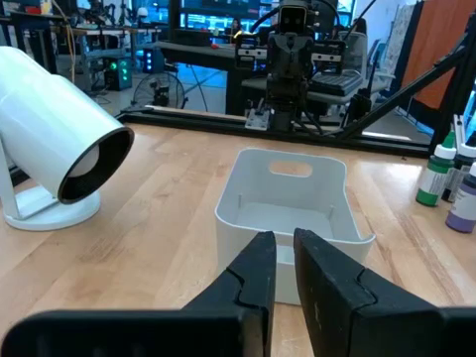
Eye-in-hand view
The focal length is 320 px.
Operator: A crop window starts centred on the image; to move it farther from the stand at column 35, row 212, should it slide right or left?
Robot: Right.
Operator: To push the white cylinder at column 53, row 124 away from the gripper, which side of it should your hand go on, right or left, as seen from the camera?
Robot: Right.
